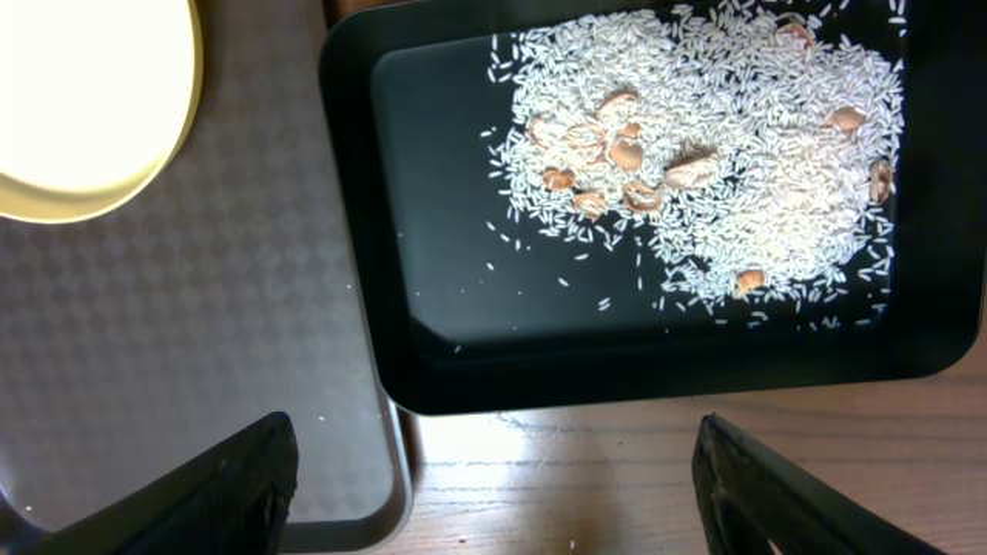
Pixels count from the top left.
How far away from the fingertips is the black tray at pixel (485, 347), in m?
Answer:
0.184
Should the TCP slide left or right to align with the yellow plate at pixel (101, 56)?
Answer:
left
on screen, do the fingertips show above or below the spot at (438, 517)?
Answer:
above
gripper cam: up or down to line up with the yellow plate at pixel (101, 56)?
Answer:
up
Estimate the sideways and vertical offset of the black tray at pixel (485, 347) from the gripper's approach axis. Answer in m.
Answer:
left: 0.003, down: 0.081
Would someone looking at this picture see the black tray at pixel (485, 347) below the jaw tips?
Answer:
no
